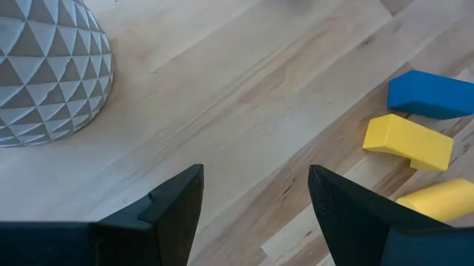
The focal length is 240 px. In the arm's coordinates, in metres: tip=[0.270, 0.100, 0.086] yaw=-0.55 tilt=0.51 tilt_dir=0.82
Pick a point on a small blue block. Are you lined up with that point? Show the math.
Small blue block: at (430, 95)
Spot straight below the gripper: (238, 174)
Gap right in the picture ≈ 0.163 m
Gap up in the picture ≈ 0.067 m
Picture right, in the arm's axes = (cos(yaw), sin(yaw)) = (cos(-0.55), sin(-0.55)) = (0.853, -0.523)
Picture up, in the arm's axes = (-sin(yaw), cos(yaw)) = (0.523, 0.853)
Move = gap right × picture right + gap up × picture up = 0.163 × (0.853, -0.523) + 0.067 × (0.523, 0.853) = (0.174, -0.028) m
Goal = tip + move = (0.270, 0.100) + (0.174, -0.028) = (0.444, 0.072) m
Length of the move = √(0.174² + (-0.028)²) = 0.176 m
Lined up (within 0.02 m)? 0.176 ≥ 0.02, so no
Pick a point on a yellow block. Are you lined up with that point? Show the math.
Yellow block: at (397, 137)
Spot straight below the gripper: (238, 174)
Gap right in the picture ≈ 0.129 m
Gap up in the picture ≈ 0.030 m
Picture right, in the arm's axes = (cos(yaw), sin(yaw)) = (cos(-0.55), sin(-0.55)) = (0.853, -0.523)
Picture up, in the arm's axes = (-sin(yaw), cos(yaw)) = (0.523, 0.853)
Move = gap right × picture right + gap up × picture up = 0.129 × (0.853, -0.523) + 0.030 × (0.523, 0.853) = (0.126, -0.042) m
Goal = tip + move = (0.270, 0.100) + (0.126, -0.042) = (0.396, 0.058) m
Length of the move = √(0.126² + (-0.042)²) = 0.133 m
Lined up (within 0.02 m)? 0.133 ≥ 0.02, so no
